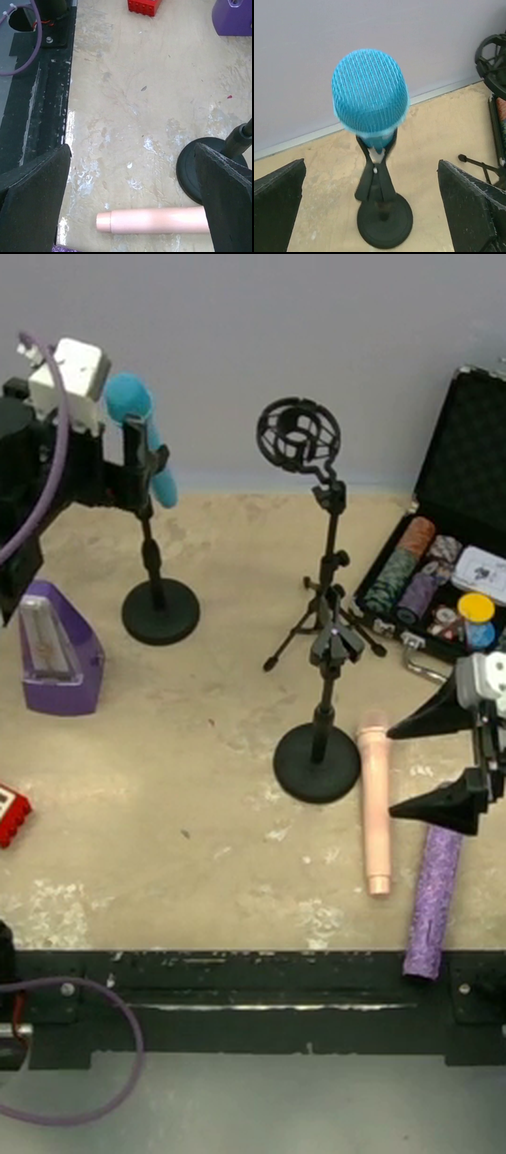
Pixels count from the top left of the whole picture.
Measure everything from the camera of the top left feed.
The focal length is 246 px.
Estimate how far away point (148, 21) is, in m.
0.545
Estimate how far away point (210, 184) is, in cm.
11.7
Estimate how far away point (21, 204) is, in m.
0.087
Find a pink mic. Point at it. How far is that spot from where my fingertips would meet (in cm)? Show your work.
Where the fingertips would meet: pixel (130, 163), depth ≈ 14.8 cm
Pink mic: pixel (155, 220), depth ≈ 32.4 cm
Forward = object depth - fingertip depth = 32.4 - 14.8 = 17.6 cm
Right of the fingertips ≈ 3.1 cm
Down from the fingertips ≈ 10.7 cm
Distance = sqrt(forward^2 + right^2 + down^2) = sqrt(17.6^2 + 3.1^2 + 10.7^2) = 20.8 cm
